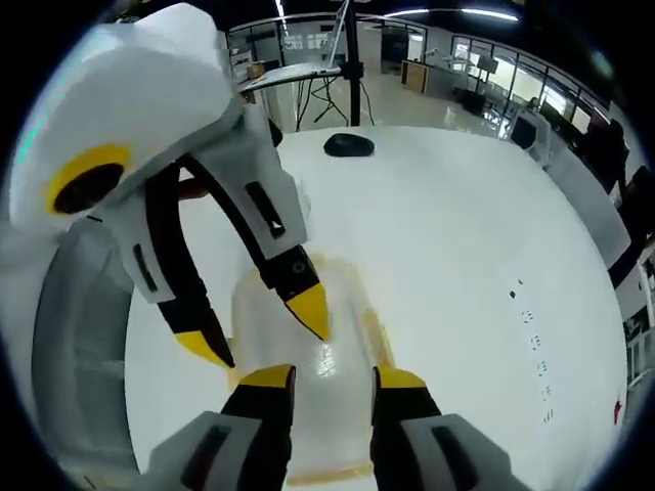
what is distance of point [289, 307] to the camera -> Roughly 112 millimeters.
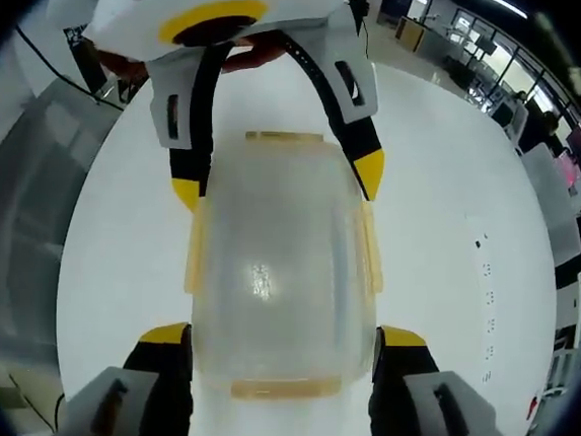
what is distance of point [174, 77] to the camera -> Roughly 83 millimeters.
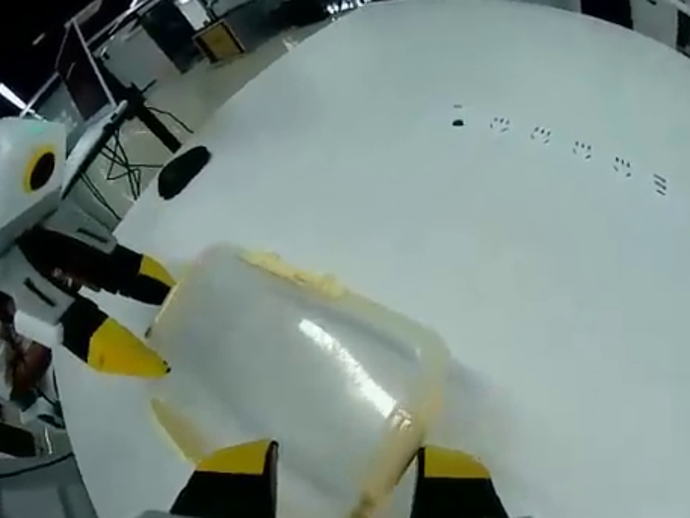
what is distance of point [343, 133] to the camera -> Roughly 321 millimeters.
